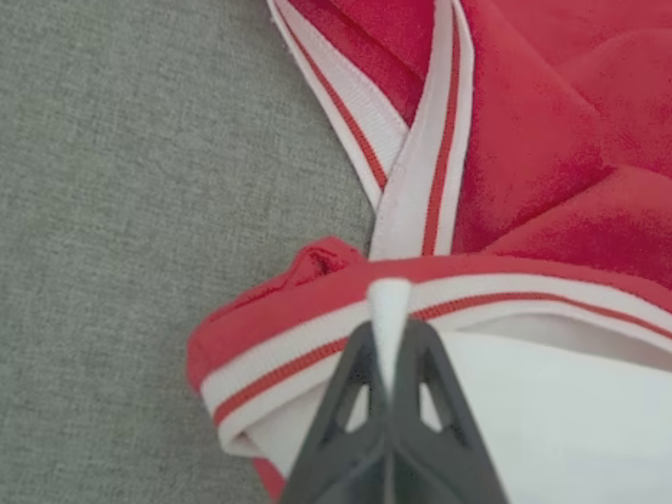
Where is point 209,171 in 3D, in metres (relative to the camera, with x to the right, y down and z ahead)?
(-0.030, -0.020, 0.173)

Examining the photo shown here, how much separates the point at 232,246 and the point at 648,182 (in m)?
0.113

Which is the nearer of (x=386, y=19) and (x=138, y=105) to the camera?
(x=138, y=105)

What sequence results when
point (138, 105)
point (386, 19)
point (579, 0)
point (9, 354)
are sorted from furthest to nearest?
point (579, 0) → point (386, 19) → point (138, 105) → point (9, 354)

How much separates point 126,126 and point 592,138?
11.8cm

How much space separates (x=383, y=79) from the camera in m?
0.196

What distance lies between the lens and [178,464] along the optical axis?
0.154 m

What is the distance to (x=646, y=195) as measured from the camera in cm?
18.4

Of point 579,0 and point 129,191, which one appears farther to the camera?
point 579,0

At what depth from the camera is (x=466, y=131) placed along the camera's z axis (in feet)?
0.567

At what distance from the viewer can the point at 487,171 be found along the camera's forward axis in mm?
179

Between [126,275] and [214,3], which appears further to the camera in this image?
[214,3]

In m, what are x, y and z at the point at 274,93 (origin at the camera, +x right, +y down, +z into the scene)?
(-0.016, -0.041, 0.186)

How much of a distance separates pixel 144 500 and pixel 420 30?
0.138 m

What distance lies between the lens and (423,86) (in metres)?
0.199

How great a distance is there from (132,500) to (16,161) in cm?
7.9

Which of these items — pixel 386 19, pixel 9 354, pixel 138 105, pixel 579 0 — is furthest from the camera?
pixel 579 0

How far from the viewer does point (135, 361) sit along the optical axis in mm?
156

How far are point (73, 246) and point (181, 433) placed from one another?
4.8 centimetres

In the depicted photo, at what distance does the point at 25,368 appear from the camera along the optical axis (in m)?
0.149

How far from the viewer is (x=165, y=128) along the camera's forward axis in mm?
173

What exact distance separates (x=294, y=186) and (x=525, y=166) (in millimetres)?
60

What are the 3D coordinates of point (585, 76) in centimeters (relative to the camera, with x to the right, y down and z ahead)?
(7.7, -5.4, 21.3)
